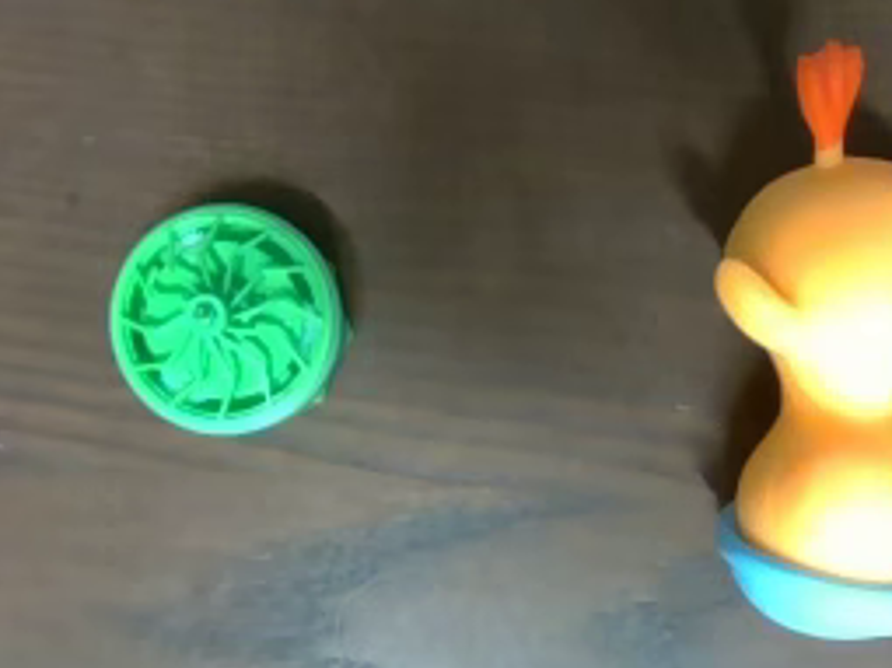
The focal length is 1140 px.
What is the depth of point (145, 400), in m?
0.280
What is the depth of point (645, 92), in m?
0.280
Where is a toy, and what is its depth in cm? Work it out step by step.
Position in the image: (844, 274)
Edge pixels: (845, 47), (853, 638)
Size in pixels = sqrt((853 - 845)**2 + (638 - 47)**2) = 591 px
Real size ~ 12.3 cm
Distance = focal length * real size / size in pixels = 1140 * 12.3 / 591 = 23.7 cm
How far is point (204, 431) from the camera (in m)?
0.257
